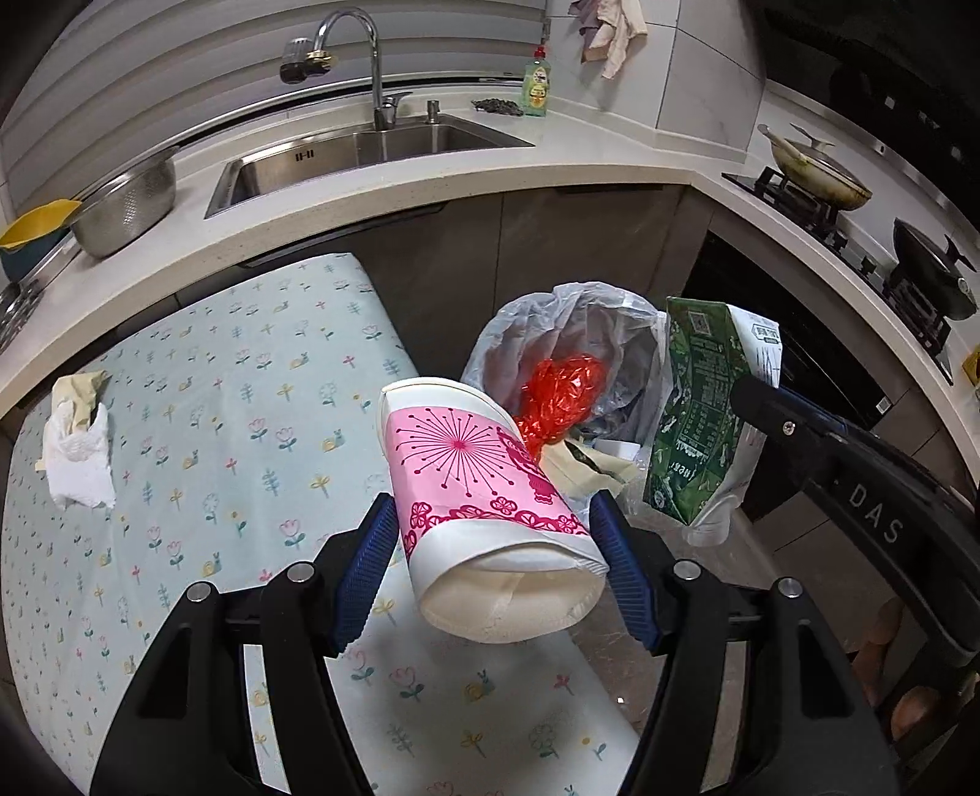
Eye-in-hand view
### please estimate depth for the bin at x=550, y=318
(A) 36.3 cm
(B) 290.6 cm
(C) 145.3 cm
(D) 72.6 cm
A

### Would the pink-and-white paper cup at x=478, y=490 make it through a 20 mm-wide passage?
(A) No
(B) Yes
A

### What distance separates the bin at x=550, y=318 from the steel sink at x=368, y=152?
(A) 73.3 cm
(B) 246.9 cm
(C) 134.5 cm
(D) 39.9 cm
A

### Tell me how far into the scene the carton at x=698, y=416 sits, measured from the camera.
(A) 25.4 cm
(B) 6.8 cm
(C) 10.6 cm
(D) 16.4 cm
D

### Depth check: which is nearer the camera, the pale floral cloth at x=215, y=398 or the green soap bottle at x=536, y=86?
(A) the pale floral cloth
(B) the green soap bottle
A

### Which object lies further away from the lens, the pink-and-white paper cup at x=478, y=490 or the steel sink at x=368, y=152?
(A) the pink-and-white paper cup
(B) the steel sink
B

